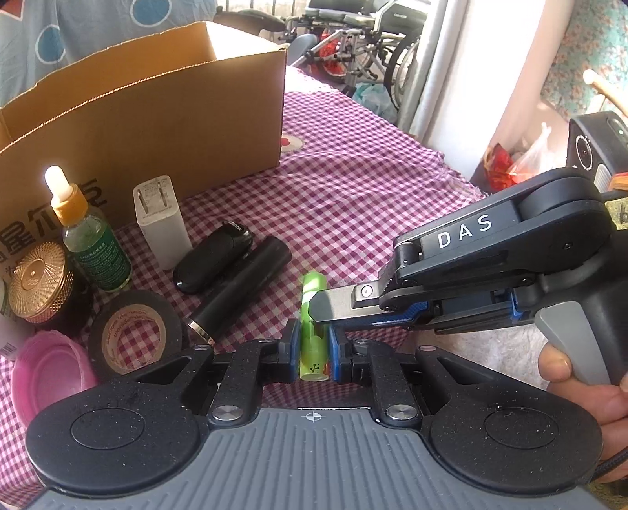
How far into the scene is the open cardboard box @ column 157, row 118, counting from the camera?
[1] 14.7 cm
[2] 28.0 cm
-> 1
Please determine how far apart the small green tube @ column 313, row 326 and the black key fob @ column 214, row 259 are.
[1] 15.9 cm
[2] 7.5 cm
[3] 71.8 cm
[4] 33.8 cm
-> 2
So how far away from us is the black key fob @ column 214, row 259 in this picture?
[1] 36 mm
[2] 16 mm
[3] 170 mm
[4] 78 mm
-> 3
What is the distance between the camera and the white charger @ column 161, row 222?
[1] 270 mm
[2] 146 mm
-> 2
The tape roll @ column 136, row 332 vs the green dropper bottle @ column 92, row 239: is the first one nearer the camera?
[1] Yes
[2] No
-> 2
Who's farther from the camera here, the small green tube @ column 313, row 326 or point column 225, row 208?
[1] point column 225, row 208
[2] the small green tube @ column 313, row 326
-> 1
